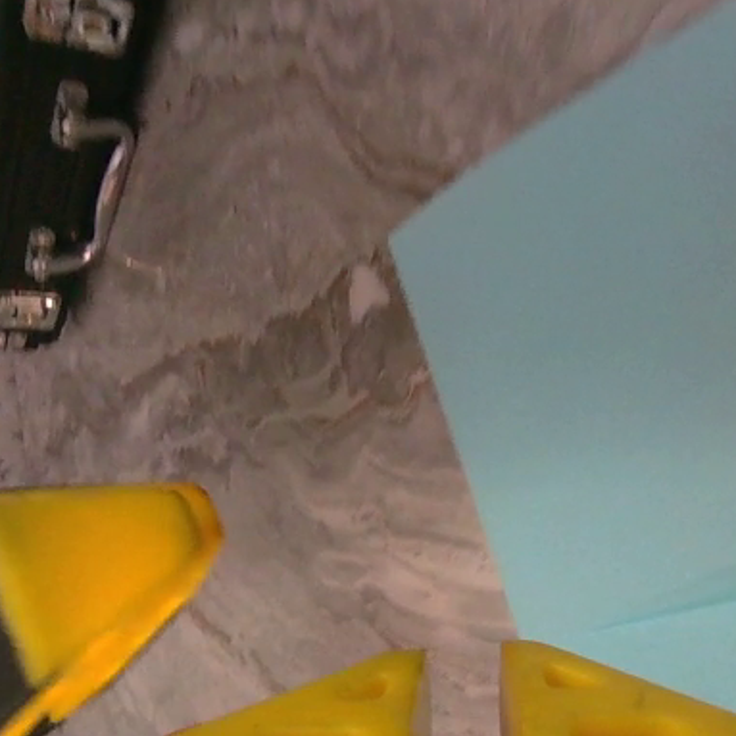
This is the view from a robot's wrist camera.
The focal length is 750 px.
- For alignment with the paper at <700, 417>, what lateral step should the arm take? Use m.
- 0.048 metres to the right, roughly.
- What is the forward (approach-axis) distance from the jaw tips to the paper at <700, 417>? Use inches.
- Something like 2.6 inches.
